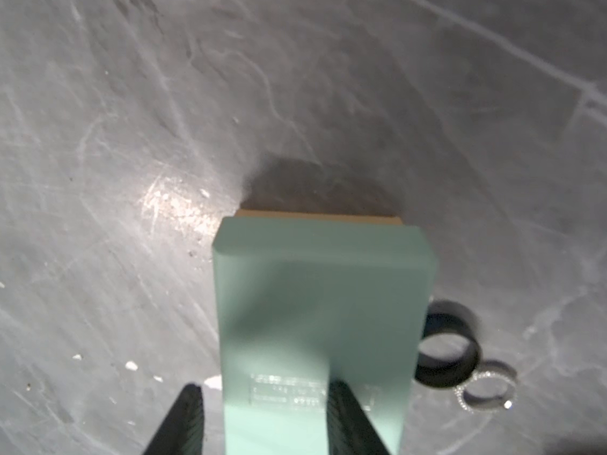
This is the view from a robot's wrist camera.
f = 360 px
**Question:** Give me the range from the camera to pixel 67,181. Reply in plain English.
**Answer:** The camera is 10.3 cm from pixel 67,181.

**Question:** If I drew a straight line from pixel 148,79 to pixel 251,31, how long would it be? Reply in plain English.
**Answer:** About 3.0 cm, straight-line.

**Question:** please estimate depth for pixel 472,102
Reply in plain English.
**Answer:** The camera is 9.6 cm from pixel 472,102.

